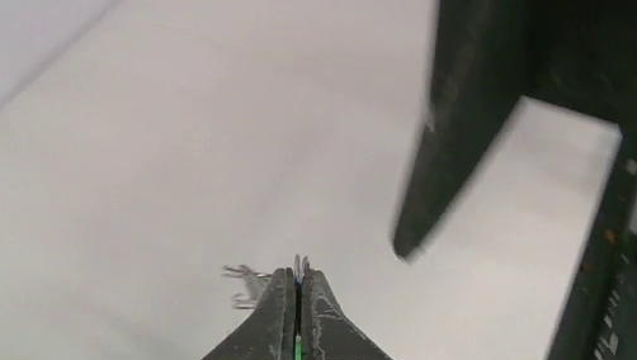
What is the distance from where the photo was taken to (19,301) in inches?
20.70

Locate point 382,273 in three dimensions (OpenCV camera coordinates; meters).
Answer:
(0.060, 0.088, 0.509)

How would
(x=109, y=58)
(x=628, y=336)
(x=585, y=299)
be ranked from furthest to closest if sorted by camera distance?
(x=109, y=58), (x=585, y=299), (x=628, y=336)

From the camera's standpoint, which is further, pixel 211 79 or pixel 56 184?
pixel 211 79

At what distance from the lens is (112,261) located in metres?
0.546

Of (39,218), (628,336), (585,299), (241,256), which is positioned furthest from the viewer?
(39,218)

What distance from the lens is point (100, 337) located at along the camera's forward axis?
0.493 metres

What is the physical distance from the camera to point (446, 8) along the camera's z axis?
0.155m

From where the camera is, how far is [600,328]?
1.488ft

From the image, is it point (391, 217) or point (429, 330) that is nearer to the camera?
point (429, 330)

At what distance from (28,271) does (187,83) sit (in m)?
0.301

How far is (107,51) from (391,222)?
1.589 ft

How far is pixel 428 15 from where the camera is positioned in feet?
2.440

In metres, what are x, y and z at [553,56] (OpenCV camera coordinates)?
(0.076, -0.040, 0.179)

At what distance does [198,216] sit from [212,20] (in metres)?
0.341

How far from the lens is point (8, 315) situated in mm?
517

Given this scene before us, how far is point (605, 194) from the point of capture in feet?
1.773

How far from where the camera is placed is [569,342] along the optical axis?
1.482 ft

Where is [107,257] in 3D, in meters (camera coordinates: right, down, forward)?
(-0.217, 0.080, 0.549)

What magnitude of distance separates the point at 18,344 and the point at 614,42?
1.755 ft

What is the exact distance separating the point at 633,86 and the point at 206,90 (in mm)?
583

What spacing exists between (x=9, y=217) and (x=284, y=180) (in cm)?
31.0

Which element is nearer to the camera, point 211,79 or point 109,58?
point 211,79
